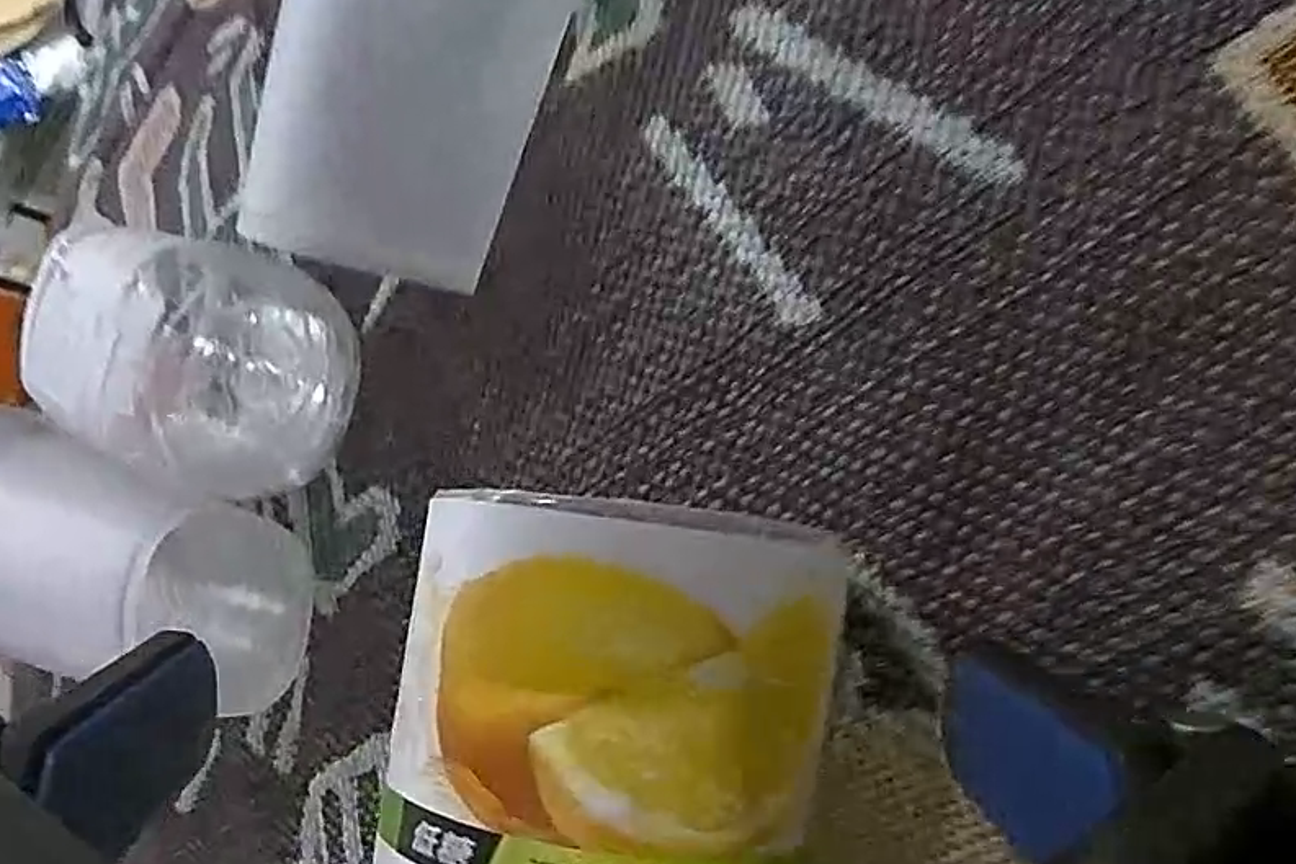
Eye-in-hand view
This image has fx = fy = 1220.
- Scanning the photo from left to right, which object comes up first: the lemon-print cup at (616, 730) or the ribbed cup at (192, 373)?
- the ribbed cup
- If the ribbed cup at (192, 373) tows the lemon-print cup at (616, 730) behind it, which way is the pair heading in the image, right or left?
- left
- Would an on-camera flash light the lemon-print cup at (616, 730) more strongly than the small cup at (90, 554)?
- yes
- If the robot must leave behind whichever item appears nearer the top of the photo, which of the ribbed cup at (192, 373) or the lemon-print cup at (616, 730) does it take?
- the lemon-print cup
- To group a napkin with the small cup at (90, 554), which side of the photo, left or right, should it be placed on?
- left
